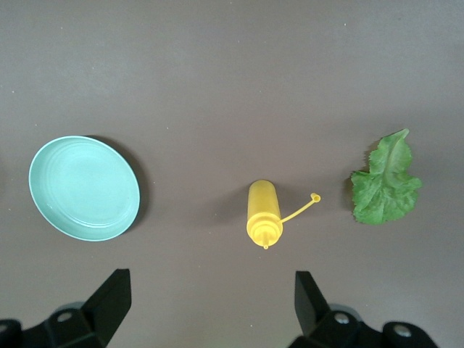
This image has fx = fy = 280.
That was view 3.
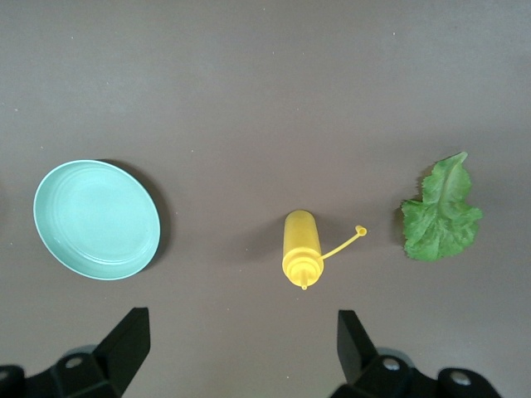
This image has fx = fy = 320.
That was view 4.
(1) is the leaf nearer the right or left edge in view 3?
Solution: right
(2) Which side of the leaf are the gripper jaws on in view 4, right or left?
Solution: left
